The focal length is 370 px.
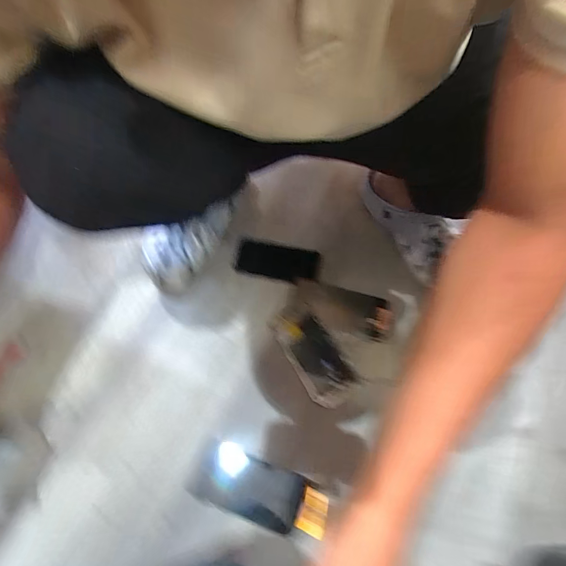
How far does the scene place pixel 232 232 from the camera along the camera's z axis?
66.1 centimetres

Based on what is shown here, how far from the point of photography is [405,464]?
0.264 m

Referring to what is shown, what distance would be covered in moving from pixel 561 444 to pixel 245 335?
47.9cm

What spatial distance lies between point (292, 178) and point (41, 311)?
49.5cm

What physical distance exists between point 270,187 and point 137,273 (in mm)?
289

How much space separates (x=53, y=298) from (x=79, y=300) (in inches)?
1.68

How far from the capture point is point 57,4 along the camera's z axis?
20.1 centimetres

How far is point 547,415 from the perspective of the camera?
53.6 cm

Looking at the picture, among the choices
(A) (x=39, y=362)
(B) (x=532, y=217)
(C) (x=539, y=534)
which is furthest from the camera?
(A) (x=39, y=362)

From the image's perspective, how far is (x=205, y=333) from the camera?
1.936 ft

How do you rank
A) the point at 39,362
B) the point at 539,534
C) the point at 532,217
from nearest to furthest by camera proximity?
the point at 532,217 < the point at 539,534 < the point at 39,362

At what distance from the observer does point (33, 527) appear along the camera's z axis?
0.481 metres

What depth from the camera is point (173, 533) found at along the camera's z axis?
0.486m

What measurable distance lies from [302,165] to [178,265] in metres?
0.315

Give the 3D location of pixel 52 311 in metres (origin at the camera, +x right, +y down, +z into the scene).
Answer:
(-0.377, 0.046, 0.612)

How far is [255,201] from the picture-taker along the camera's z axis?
69.8cm

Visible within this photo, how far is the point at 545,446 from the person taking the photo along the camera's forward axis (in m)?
0.523

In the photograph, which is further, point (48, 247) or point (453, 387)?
point (48, 247)

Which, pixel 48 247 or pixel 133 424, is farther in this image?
pixel 48 247

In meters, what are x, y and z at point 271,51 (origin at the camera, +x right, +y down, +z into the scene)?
(-0.007, -0.141, 0.227)

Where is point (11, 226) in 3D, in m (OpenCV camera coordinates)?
(-0.291, -0.061, 0.400)

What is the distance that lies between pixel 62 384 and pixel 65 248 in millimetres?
227

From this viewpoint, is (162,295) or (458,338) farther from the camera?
(162,295)
